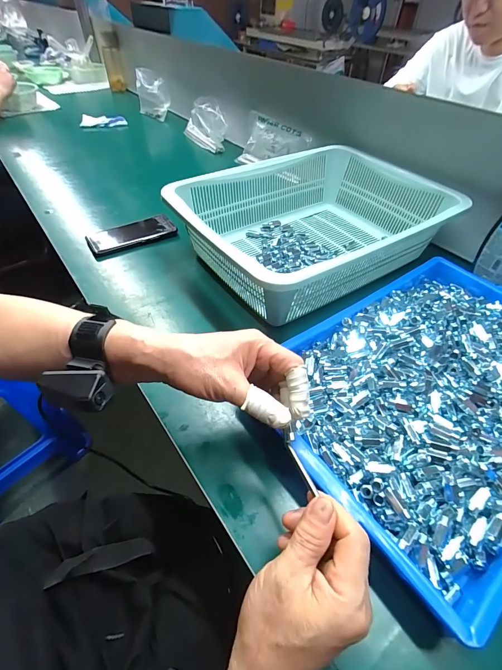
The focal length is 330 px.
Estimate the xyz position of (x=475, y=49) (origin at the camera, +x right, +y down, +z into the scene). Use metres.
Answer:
(0.634, -0.805, 0.933)

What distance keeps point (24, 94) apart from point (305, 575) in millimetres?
1615

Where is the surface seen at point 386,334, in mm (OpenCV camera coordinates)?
(173, -1, 420)

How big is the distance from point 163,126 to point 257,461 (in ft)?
4.076

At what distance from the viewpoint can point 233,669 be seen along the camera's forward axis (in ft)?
0.718

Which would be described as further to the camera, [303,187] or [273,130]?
[273,130]

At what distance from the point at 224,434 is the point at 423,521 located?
0.209 m

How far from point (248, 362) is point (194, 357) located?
46 mm

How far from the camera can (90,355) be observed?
0.302 m

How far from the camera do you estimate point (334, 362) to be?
0.412m

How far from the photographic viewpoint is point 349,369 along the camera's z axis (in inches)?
15.79

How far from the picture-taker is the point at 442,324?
40.1 cm

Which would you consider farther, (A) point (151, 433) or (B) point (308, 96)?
(A) point (151, 433)

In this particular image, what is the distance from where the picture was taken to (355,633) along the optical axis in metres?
0.204

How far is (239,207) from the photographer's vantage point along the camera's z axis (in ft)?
2.080

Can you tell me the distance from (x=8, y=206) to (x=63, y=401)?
1230 mm

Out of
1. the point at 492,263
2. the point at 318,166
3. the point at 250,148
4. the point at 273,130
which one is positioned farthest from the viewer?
the point at 250,148

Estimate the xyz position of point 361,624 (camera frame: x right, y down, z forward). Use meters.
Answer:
(0.069, 0.180, 0.206)

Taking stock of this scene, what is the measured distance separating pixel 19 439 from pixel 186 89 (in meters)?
1.381

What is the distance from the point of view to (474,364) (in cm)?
35.8

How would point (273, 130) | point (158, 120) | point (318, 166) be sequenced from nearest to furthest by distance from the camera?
point (318, 166) < point (273, 130) < point (158, 120)

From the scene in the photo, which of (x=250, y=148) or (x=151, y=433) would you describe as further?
(x=151, y=433)

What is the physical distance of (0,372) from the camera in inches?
12.87
